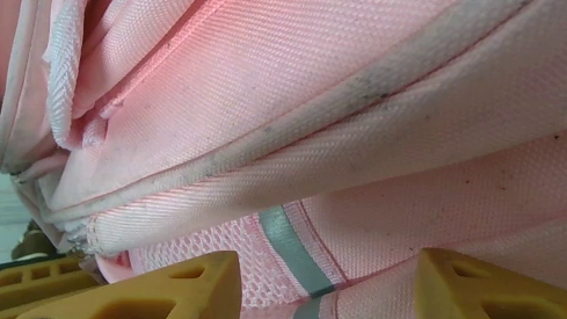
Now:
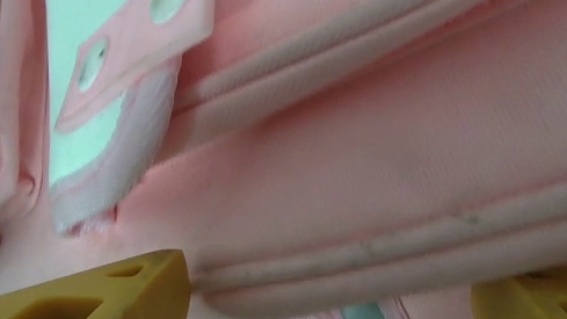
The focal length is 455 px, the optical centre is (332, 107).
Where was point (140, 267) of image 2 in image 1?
on the gripper
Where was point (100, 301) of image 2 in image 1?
on the gripper
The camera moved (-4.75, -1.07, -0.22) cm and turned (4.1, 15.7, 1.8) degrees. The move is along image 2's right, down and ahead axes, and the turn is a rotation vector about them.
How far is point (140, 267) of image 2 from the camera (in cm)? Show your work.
Match in image 1: it moves with the camera, so can't triangulate
Depth by eye ≈ 8.2 cm
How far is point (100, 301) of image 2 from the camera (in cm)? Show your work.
Match in image 1: it moves with the camera, so can't triangulate
Depth by eye ≈ 7.1 cm
